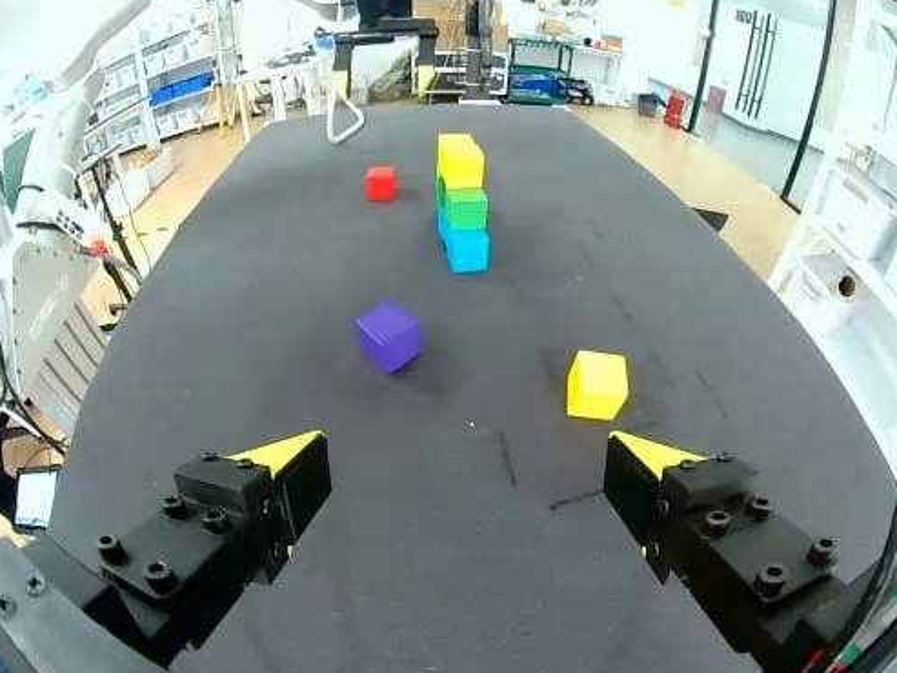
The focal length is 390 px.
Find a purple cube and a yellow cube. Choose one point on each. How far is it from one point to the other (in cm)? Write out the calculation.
Purple cube: at (386, 330), depth ≈ 22.9 cm
Yellow cube: at (597, 381), depth ≈ 20.8 cm
Difference in the image plane ≈ 12.6 cm
Depth difference = 22.9 - 20.8 = 2.1 cm
Total distance = √(difference in the image plane² + depth difference²) = √(12.6² + 2.1²) = 12.8 cm
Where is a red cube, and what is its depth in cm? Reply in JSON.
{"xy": [382, 179], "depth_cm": 40.0}
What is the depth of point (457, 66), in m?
3.026
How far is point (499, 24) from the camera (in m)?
2.910
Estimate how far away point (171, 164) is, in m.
2.353
